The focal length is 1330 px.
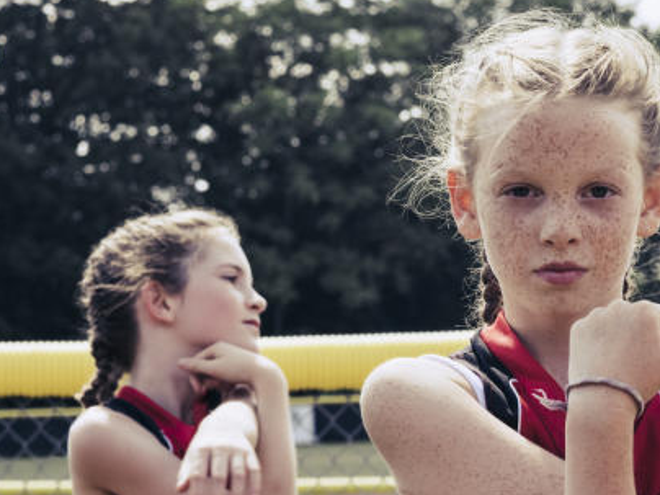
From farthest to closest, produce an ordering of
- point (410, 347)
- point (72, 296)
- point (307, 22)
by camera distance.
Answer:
point (307, 22) → point (72, 296) → point (410, 347)

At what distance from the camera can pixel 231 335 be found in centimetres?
372

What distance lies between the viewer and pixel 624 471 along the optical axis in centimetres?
156

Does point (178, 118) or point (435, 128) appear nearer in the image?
point (435, 128)

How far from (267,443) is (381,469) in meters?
6.28

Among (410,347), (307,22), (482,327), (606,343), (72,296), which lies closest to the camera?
(606,343)

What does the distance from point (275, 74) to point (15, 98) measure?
8544mm

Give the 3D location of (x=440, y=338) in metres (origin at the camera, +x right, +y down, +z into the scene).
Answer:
(0.37, 0.31, 4.43)

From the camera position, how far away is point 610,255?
6.15 ft

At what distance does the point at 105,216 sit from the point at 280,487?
1538 inches

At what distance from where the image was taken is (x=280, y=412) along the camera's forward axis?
361cm

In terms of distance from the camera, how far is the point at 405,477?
1.85 meters

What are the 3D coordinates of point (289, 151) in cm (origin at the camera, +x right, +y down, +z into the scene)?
(-127, -312, 4375)

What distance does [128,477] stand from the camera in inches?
134

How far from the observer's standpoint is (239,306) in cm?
374

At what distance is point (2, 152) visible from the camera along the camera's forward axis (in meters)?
40.6

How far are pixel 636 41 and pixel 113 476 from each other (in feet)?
6.32

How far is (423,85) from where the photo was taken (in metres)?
2.75

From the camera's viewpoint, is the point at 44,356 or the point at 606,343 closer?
the point at 606,343

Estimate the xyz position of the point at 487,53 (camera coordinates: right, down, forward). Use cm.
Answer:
(25, -31, 211)

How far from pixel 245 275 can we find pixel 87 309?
482mm

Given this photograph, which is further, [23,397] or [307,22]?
[307,22]

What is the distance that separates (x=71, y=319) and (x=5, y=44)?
8.83 meters
